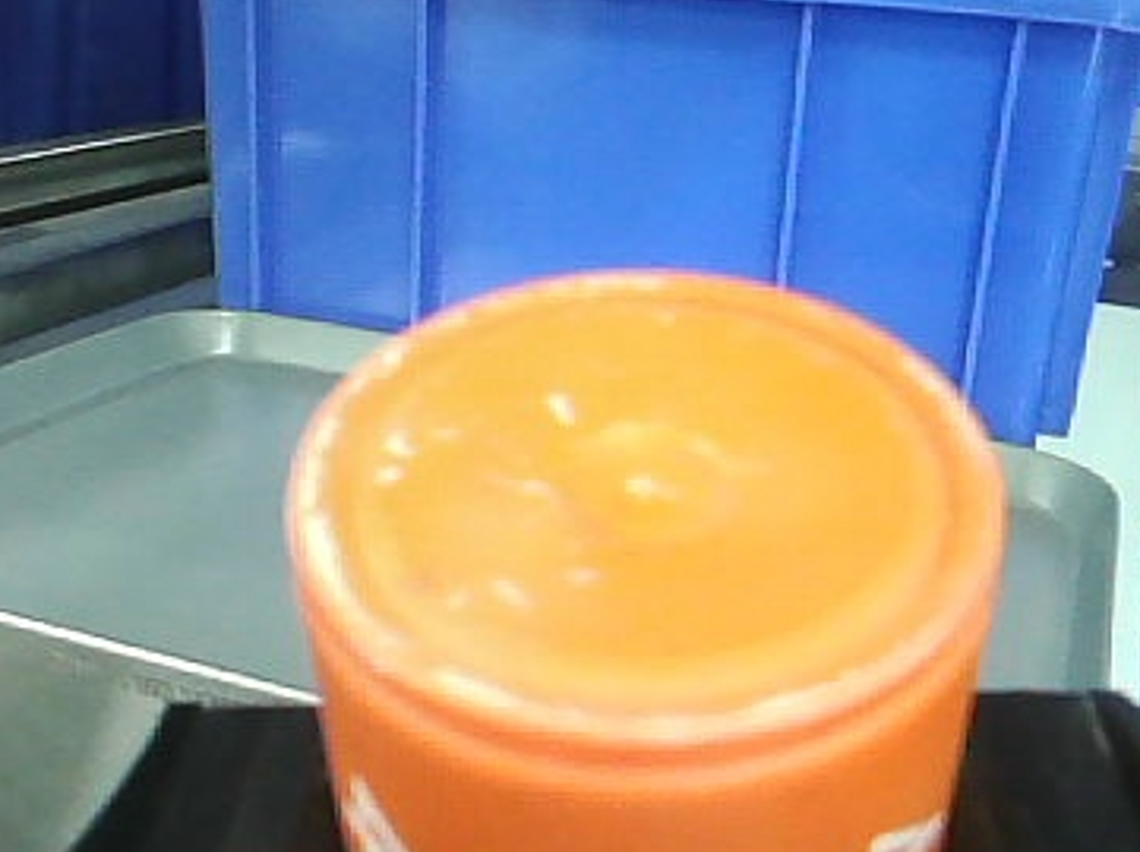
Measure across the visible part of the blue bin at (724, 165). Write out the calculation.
Real size ≈ 32.7 cm
Opposite edges: (209, 113), (1120, 205)
Size in the image = sqrt((1120 - 209)^2 + (205 - 113)^2) = 916 px
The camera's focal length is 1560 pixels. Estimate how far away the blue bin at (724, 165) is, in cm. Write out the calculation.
Depth = focal length * real size / size in the image = 1560 * 32.7 / 916 = 55.7 cm
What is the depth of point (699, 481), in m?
0.094
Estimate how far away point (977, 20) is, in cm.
48.8
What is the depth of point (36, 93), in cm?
87.8
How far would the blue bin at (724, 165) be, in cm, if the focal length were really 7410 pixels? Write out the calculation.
Depth = focal length * real size / size in the image = 7410 * 32.7 / 916 = 264.5 cm
